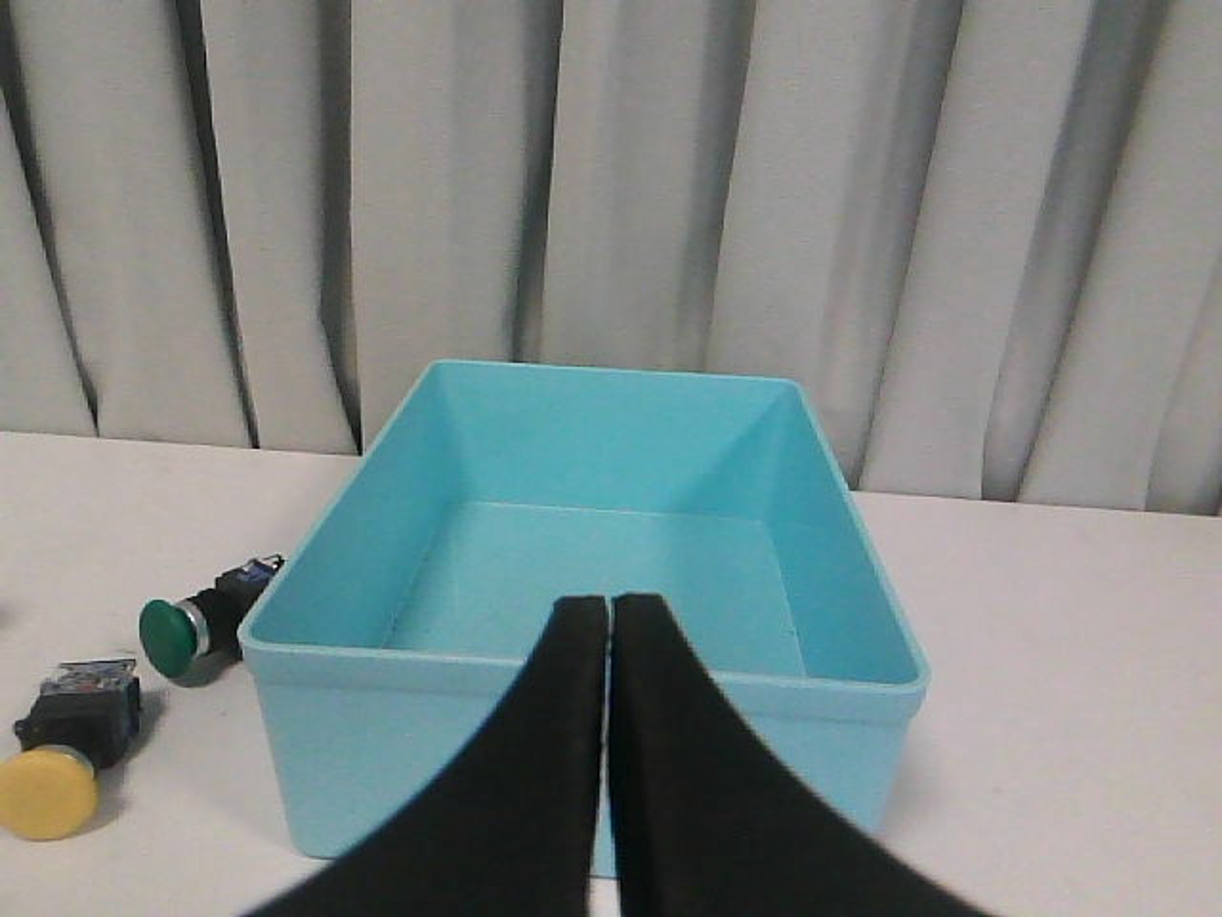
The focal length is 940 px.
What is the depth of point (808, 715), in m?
0.320
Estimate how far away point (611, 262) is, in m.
0.615
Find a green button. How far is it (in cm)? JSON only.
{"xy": [167, 631], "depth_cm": 44.2}
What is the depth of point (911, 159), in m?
0.592
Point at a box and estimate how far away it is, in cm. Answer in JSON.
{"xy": [520, 486], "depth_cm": 62.2}
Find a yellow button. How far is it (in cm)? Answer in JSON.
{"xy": [48, 788], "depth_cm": 35.9}
